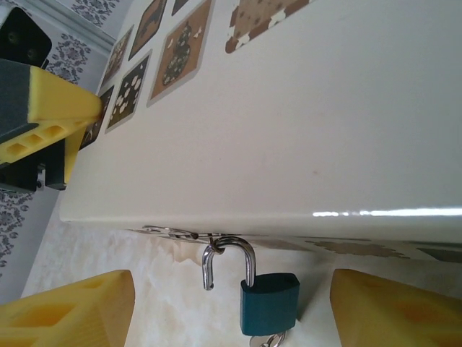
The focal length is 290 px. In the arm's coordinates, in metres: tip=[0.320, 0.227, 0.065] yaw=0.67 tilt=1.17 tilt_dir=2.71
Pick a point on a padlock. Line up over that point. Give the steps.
Padlock: at (268, 294)
Spot straight below the gripper: (296, 293)
Gap right in the picture ≈ -0.006 m
Gap up in the picture ≈ 0.000 m
Picture right, in the arm's axes = (cos(yaw), sin(yaw)) = (cos(0.67), sin(0.67)) = (0.784, 0.621)
Picture up, in the arm's axes = (-sin(yaw), cos(yaw)) = (-0.621, 0.784)
Move = gap right × picture right + gap up × picture up = -0.006 × (0.784, 0.621) + 0.000 × (-0.621, 0.784) = (-0.005, -0.004) m
New position = tip + move = (0.320, 0.227) + (-0.005, -0.004) = (0.315, 0.223) m
Length of the move = √((-0.005)² + (-0.004)²) = 0.006 m
Lined up to begin with (within 0.02 m)? 0.006 < 0.02, so yes
